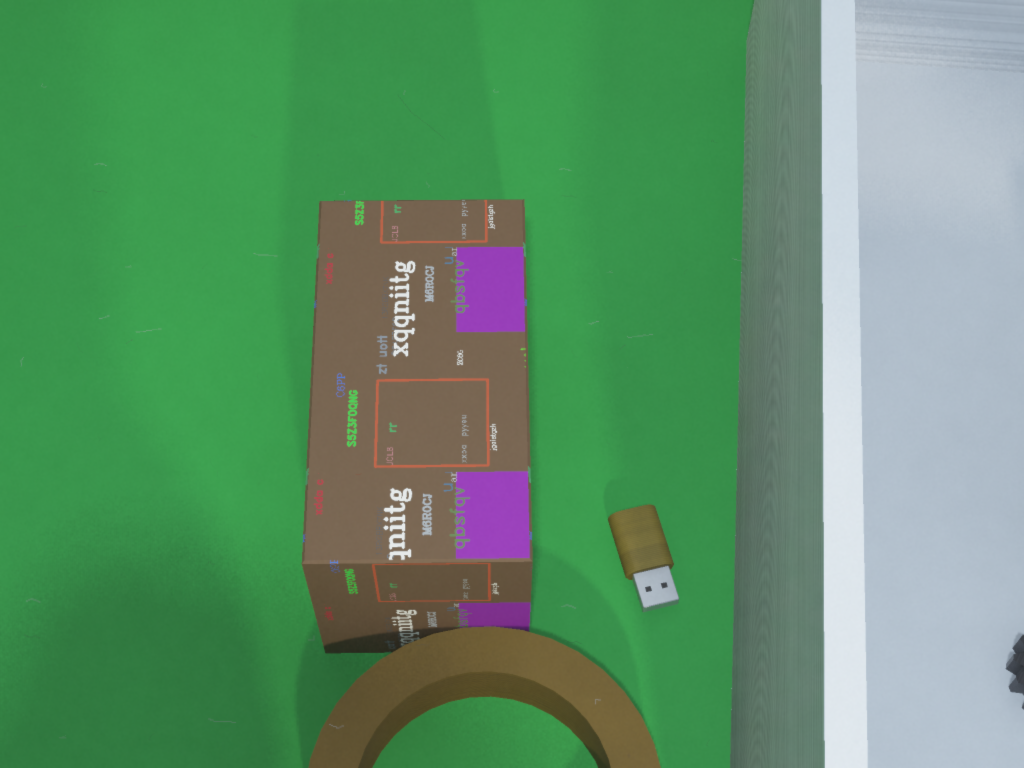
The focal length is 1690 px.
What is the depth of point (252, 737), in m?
0.521
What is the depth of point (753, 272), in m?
0.561
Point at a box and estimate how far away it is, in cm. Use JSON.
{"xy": [418, 422], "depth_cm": 48.9}
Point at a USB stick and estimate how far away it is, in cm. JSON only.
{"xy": [645, 555], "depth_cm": 54.1}
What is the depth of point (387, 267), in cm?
51.5
